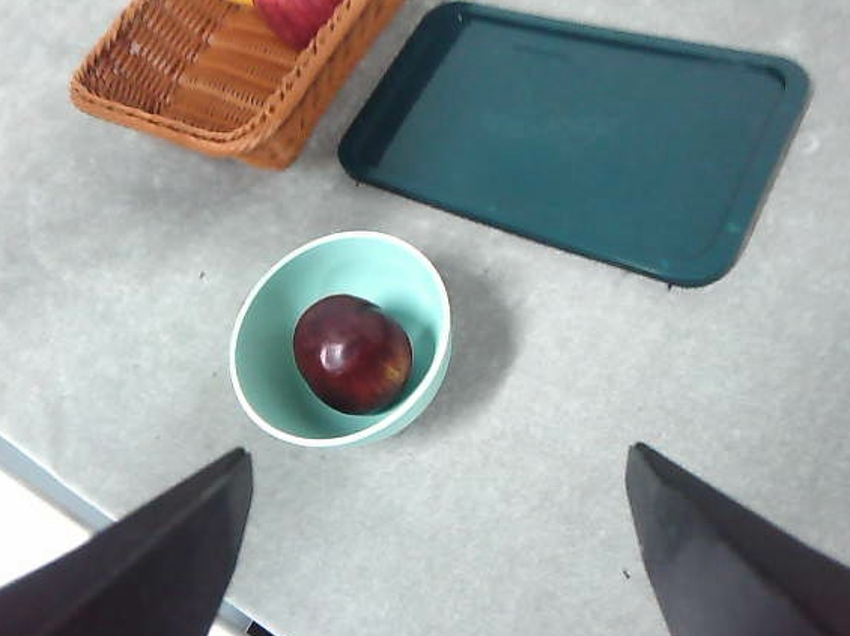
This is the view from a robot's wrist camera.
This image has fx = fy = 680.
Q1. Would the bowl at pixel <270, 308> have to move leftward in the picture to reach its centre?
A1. no

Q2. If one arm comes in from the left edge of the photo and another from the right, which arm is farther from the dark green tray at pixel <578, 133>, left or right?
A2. left

